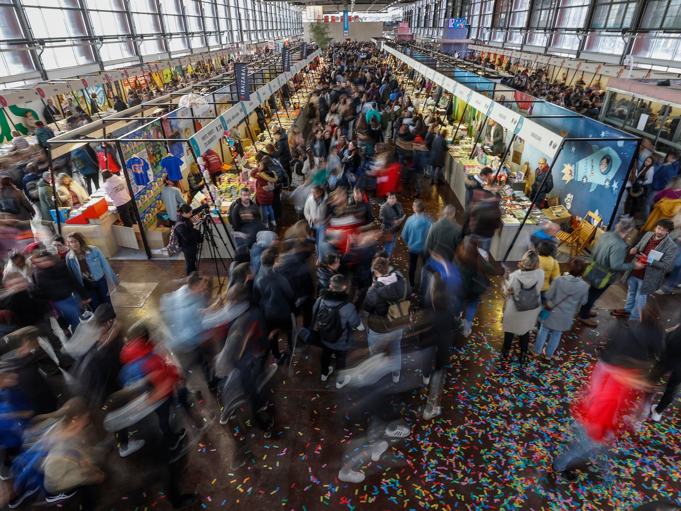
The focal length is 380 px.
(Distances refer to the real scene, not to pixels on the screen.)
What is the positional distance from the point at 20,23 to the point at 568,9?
28.5 meters

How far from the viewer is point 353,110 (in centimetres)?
1103

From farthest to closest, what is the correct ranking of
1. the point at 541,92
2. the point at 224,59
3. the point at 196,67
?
the point at 224,59 → the point at 196,67 → the point at 541,92

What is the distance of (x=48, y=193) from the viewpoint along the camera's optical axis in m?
7.36

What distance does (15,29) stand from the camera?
1625 cm

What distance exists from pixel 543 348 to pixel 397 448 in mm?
2496

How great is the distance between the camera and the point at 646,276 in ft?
16.6

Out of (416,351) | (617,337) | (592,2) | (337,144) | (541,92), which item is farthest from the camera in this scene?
(592,2)

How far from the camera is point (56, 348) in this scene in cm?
518

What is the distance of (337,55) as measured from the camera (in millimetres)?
31809

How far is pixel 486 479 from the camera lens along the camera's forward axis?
365 cm

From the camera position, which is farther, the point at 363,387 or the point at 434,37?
the point at 434,37

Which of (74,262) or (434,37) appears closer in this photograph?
(74,262)

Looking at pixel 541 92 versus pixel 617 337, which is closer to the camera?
pixel 617 337

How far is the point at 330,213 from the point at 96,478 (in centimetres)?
401

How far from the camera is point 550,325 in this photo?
15.0 feet

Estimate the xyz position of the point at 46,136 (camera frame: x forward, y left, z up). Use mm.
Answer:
(10030, 7779, 3151)

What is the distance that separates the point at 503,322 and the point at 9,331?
17.7ft

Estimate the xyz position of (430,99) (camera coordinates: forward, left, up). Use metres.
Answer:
(16.45, -3.86, 6.72)

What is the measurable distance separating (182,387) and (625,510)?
14.2 ft

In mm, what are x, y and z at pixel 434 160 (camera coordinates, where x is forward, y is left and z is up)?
(9338, -2281, 2310)

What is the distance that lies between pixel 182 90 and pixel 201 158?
6.64m

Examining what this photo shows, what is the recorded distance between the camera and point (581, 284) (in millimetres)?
4190
